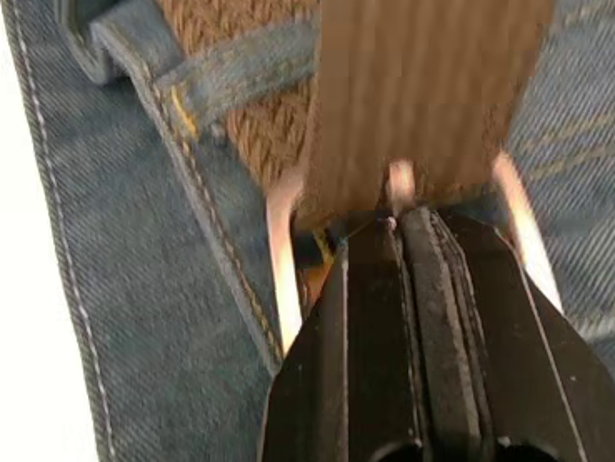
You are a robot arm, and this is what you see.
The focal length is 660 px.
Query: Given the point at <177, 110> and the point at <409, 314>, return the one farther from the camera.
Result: point at <177, 110>
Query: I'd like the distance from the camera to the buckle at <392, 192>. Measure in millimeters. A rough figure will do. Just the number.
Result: 85
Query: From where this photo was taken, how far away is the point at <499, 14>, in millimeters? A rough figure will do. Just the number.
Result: 69
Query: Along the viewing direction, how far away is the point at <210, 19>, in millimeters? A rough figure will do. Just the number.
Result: 121
